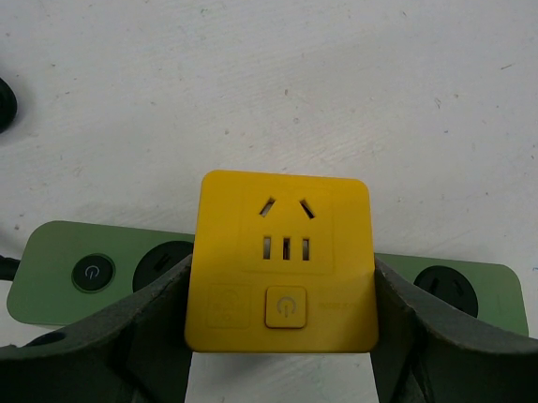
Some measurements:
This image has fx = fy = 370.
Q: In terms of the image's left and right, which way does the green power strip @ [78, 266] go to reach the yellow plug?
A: right
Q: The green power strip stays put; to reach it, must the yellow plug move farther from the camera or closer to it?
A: farther
